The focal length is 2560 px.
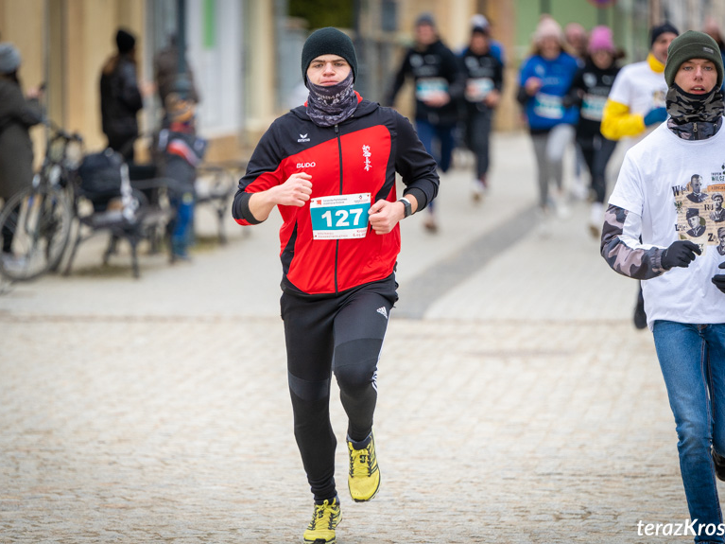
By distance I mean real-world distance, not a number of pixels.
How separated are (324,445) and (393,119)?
1.20 meters

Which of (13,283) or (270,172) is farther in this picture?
(13,283)

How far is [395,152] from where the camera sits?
9156 mm

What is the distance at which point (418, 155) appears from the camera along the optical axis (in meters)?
9.30

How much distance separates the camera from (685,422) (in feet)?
27.2

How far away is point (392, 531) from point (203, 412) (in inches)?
160

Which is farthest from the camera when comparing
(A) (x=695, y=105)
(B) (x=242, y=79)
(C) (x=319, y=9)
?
(C) (x=319, y=9)

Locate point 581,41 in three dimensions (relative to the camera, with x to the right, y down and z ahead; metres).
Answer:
(3.26, -3.43, 38.02)

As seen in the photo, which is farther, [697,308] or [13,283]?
[13,283]

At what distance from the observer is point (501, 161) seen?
4983 centimetres

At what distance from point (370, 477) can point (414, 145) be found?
121 centimetres

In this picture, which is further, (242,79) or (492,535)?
(242,79)

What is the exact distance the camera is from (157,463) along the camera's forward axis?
11.6 m

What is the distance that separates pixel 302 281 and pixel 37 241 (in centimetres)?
1264

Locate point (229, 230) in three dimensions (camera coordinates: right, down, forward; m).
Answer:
(-1.51, -0.47, 28.90)

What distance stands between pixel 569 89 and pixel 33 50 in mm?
8810

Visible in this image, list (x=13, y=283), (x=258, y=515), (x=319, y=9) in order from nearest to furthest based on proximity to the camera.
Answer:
1. (x=258, y=515)
2. (x=13, y=283)
3. (x=319, y=9)

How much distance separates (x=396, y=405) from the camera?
13.8 meters

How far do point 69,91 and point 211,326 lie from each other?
16.4m

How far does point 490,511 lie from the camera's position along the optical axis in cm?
1006

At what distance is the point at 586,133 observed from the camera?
87.1 ft

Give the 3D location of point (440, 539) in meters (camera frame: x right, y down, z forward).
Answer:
(0.28, 0.97, 9.31)

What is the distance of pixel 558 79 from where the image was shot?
27.0m
